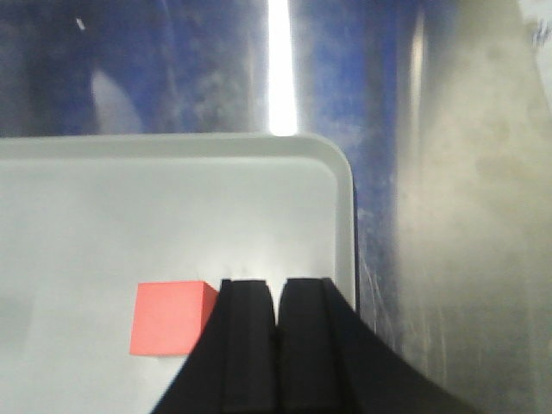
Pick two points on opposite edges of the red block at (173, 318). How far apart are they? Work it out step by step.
Real size ≈ 3.4 cm
Edges: (173, 282), (173, 354)
Apparent size = 354 − 282 = 72 px
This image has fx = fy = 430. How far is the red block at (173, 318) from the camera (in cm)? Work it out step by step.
Distance from the camera = focal length × real size / apparent size = 430 × 3.4 / 72 = 20.3 cm
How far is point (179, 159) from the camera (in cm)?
29.1
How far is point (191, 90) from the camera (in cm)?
32.3
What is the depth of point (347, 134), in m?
0.29
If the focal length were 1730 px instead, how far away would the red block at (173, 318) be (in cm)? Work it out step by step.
Distance from the camera = focal length × real size / apparent size = 1730 × 3.4 / 72 = 81.7 cm
